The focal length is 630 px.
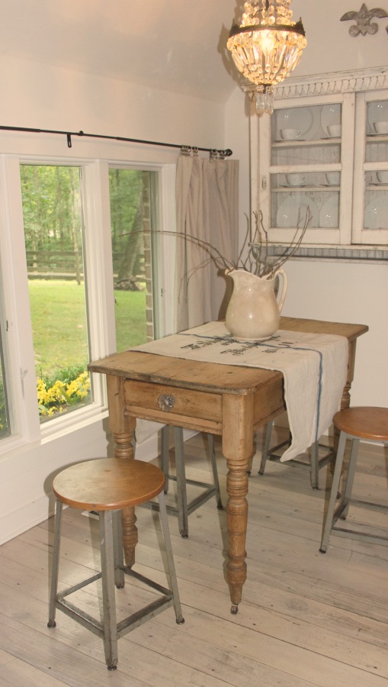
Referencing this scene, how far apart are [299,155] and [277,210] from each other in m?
0.35

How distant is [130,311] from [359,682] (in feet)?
7.64

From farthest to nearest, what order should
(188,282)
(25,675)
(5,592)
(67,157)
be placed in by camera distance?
1. (188,282)
2. (67,157)
3. (5,592)
4. (25,675)

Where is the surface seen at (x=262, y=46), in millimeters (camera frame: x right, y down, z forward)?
(244, -1057, 2254)

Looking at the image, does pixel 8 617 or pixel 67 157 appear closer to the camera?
pixel 8 617

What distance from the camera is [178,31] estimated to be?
3.35 m

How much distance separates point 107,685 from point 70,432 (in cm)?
139

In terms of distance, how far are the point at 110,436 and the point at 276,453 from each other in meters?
1.02

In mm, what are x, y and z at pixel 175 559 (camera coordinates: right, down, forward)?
(-80, 938, 2758)

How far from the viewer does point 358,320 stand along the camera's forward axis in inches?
157

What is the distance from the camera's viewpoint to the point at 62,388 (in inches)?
133

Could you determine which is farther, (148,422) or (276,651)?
(148,422)

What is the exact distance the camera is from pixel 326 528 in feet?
9.00

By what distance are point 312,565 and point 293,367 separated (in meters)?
0.93

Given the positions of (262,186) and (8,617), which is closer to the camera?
(8,617)

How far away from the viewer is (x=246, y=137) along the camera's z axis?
13.9ft

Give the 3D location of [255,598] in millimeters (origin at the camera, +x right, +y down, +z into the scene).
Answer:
(243, 1002, 2488)

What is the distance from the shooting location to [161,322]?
3992mm

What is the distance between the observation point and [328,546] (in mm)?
2848

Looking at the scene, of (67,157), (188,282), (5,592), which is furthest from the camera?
(188,282)

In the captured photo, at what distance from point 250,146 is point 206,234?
0.61 meters

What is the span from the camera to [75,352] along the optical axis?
11.3 feet

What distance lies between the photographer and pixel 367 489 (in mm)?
3369
